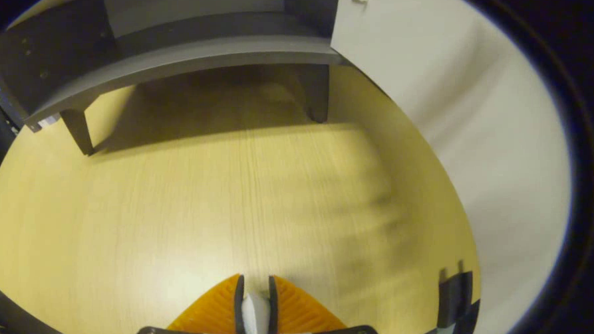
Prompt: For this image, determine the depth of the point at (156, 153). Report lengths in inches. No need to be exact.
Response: 8 inches

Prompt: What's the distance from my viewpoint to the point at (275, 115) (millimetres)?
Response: 268 millimetres

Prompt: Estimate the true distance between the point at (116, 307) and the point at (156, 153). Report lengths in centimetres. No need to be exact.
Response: 21 centimetres

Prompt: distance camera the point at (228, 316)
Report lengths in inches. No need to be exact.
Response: 3 inches

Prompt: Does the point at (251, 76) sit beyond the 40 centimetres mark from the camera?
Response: nope

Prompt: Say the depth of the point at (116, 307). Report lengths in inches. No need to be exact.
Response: 4 inches

